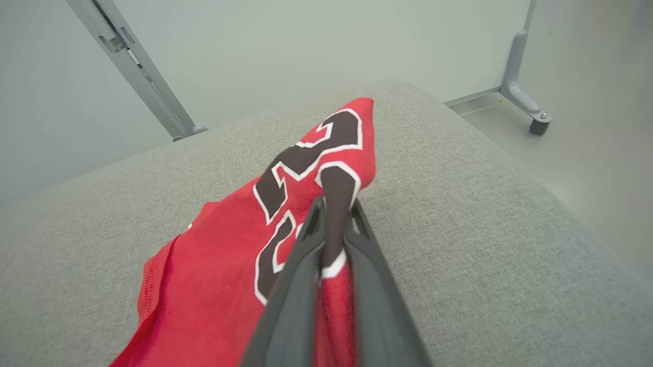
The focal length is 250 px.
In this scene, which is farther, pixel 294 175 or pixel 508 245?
pixel 508 245

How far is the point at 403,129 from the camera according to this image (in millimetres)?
286

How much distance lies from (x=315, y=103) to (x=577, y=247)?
0.32 meters

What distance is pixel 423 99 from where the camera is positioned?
0.33m

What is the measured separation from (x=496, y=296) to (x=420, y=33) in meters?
0.70

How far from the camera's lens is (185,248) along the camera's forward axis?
194 mm

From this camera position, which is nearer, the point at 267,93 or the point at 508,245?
the point at 508,245

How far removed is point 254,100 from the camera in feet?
2.27

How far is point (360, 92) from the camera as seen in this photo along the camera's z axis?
370 millimetres

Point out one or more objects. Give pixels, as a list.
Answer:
- garment (229, 265)

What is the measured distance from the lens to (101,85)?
1.887 ft

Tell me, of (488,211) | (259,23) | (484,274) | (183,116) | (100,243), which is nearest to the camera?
(484,274)

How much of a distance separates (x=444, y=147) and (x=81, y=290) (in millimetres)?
363

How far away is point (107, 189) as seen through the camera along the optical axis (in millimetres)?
314

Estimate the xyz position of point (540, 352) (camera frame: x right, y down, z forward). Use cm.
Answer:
(12.2, 9.6, 13.6)

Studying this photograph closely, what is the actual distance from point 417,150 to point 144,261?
278mm

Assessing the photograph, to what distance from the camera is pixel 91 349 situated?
6.98 inches

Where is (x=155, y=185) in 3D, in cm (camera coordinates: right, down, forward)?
(-20.1, 0.2, 29.6)
